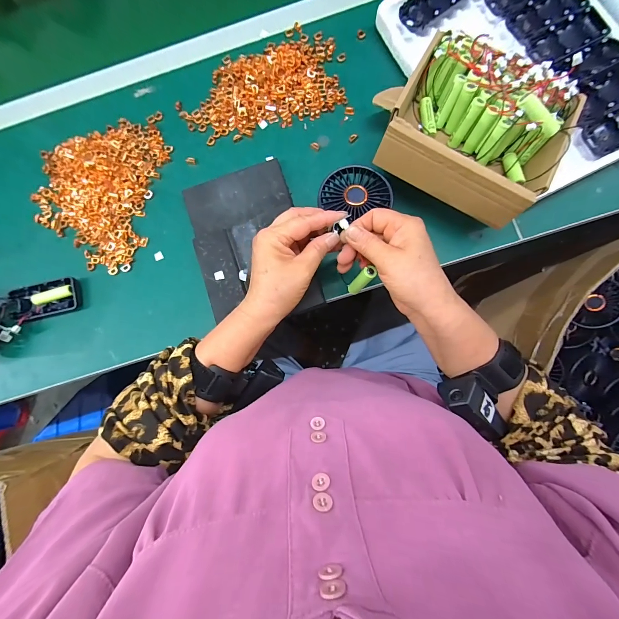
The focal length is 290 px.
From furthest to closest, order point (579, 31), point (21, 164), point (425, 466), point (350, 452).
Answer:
point (21, 164) > point (579, 31) > point (350, 452) > point (425, 466)

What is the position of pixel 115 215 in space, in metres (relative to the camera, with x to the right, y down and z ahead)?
(-0.267, -0.129, 0.395)

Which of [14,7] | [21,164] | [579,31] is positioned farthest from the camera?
[14,7]

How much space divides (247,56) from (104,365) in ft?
1.553

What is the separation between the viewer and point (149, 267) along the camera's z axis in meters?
0.390

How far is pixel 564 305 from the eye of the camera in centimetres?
42.0

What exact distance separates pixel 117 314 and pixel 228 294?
0.547ft

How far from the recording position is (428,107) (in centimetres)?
33.6

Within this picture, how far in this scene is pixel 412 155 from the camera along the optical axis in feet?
0.998

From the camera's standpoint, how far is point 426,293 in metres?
0.248

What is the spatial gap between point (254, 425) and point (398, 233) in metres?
0.209

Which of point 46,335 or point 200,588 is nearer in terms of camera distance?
point 200,588

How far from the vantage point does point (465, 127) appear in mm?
320

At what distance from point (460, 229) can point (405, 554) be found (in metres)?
0.347

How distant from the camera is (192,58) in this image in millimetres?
423

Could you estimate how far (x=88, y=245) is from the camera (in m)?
0.396

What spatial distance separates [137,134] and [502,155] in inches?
18.88

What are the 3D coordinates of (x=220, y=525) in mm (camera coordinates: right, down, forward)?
(-54, 129, 172)

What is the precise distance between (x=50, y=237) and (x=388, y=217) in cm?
45.4

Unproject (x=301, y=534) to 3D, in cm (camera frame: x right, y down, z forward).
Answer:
(-0.5, 13.1, 16.7)

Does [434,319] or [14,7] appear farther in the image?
[14,7]

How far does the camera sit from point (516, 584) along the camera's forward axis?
14.0 centimetres

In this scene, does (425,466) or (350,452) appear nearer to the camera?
(425,466)
